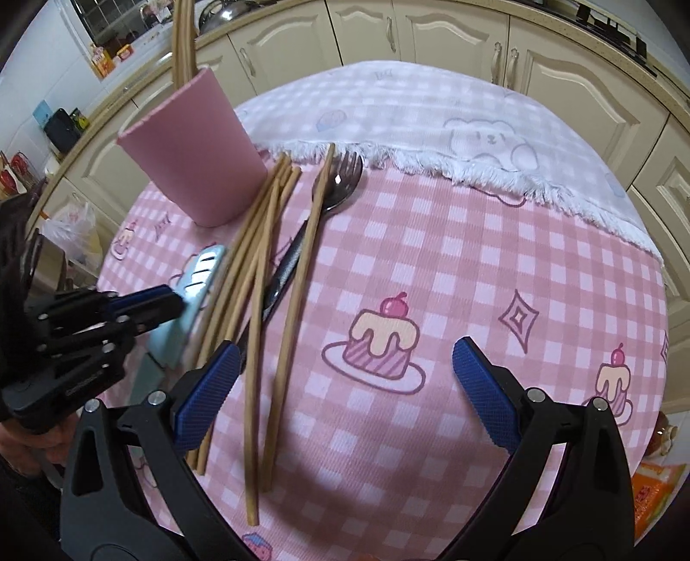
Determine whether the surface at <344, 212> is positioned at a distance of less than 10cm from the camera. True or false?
false

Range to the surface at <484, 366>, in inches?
about 3.4in

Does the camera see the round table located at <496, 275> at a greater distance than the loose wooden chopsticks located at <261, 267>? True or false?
false

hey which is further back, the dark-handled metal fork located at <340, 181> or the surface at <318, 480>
the dark-handled metal fork located at <340, 181>

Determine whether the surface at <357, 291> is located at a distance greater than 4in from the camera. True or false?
true

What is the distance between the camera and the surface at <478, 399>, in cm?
about 8.4cm

